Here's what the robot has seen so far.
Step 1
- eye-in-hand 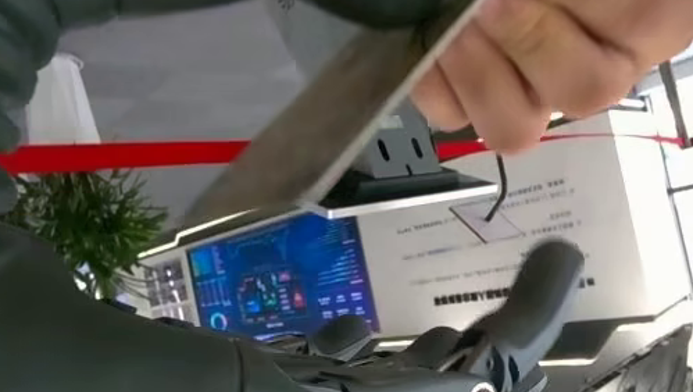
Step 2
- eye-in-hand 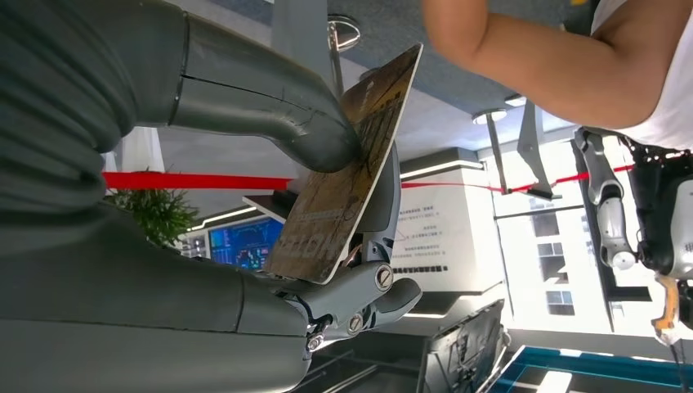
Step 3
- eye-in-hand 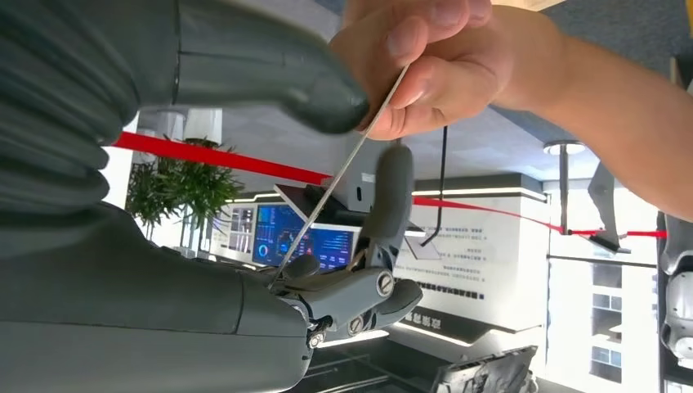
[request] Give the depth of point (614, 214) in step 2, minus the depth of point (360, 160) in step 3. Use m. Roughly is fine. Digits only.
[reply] 0.3
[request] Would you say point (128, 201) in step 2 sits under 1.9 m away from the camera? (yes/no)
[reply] no
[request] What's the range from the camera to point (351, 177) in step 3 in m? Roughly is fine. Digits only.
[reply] 1.2
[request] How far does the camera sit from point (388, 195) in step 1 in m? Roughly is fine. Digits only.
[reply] 1.3
